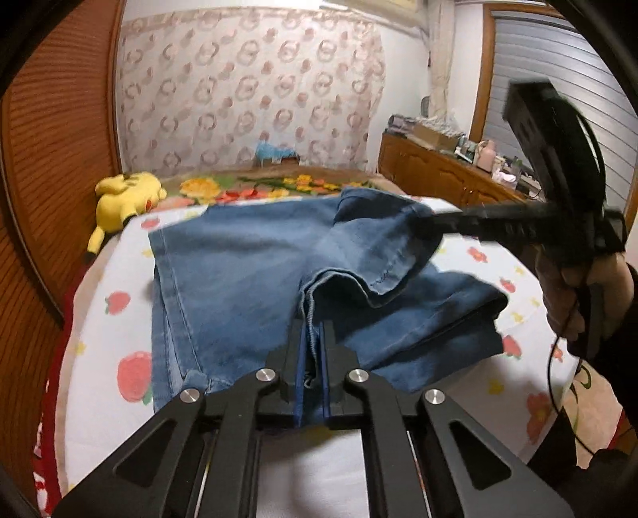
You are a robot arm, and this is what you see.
- Say the depth of the point at (319,188). Answer in a sentence.
- In camera coordinates, the point at (319,188) has a depth of 1.22m.
- the depth at the point at (135,120)? Answer in a sentence.
- The point at (135,120) has a depth from the camera of 1.33m.
- Measure the straight-line distance from the point at (402,143) to the point at (277,187). Answer in a sentence.
- Taking depth into account, the point at (402,143) and the point at (277,187) are 1.35m apart.
- which one is more distant the point at (462,175) or the point at (402,143)
Answer in a sentence.
- Between the point at (462,175) and the point at (402,143), the more distant from the lens is the point at (402,143).
- Camera distance of the point at (190,147)? Answer in a sentence.
- The point at (190,147) is at a depth of 1.66m.
- distance from camera to the point at (240,215)? Answer in a sentence.
- The depth of the point at (240,215) is 0.25m.
